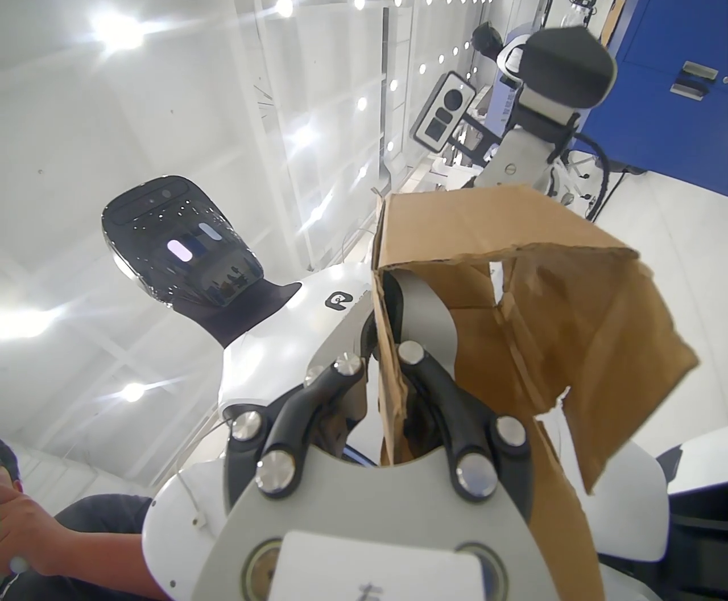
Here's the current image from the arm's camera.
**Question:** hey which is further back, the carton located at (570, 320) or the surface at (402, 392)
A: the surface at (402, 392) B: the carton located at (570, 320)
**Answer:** B: the carton located at (570, 320)

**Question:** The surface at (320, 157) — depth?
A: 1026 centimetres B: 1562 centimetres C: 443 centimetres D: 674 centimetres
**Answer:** C: 443 centimetres

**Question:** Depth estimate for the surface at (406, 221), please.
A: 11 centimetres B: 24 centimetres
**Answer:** A: 11 centimetres

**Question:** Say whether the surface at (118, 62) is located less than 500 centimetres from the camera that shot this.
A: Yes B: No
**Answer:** A: Yes

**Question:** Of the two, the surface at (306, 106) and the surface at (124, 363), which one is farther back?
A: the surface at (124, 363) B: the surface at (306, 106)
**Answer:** B: the surface at (306, 106)

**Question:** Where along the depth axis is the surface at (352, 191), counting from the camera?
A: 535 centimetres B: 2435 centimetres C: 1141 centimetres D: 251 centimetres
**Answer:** A: 535 centimetres

